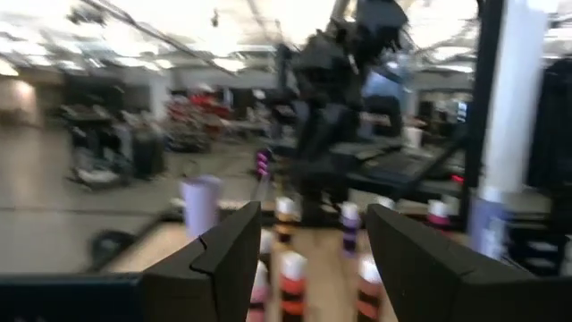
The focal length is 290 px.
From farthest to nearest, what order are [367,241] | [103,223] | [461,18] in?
[461,18] → [103,223] → [367,241]

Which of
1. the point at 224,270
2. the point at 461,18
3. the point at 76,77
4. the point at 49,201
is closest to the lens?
the point at 224,270

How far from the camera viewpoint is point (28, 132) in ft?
16.013

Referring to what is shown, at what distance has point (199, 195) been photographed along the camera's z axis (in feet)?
1.854

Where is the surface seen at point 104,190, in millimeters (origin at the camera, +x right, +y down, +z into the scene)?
(-2374, 351, 3696)

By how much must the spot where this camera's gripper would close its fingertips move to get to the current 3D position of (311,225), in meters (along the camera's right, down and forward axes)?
(0.044, 0.129, 0.581)

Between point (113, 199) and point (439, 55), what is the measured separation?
16.114 ft

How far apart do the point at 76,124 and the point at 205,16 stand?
8.947ft

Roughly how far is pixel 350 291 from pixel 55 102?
6.136 meters

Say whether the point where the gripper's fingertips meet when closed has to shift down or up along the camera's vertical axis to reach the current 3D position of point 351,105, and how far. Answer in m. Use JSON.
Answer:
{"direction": "up", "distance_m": 0.097}

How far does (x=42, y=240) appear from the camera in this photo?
238.0 centimetres

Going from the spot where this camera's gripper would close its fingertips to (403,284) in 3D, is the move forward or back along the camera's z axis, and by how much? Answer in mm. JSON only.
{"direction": "back", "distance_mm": 30}

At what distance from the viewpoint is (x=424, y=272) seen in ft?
0.228

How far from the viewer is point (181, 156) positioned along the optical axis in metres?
5.325

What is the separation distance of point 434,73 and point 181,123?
4356 millimetres

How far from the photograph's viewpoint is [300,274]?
13.61 inches

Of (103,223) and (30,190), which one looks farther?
(30,190)

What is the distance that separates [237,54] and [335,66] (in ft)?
17.291

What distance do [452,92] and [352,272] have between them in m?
4.840

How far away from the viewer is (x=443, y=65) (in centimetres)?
439.8

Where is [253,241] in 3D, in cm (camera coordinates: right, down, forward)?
(-1.1, 2.5, 9.1)

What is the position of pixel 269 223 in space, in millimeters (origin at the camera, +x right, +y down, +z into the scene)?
(-46, 143, 697)

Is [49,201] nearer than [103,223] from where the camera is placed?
No

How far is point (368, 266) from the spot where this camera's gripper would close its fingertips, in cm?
27.1

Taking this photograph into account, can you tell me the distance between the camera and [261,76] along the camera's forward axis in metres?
5.344

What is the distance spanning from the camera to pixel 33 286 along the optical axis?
3.6 cm

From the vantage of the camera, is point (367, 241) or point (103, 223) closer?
point (367, 241)
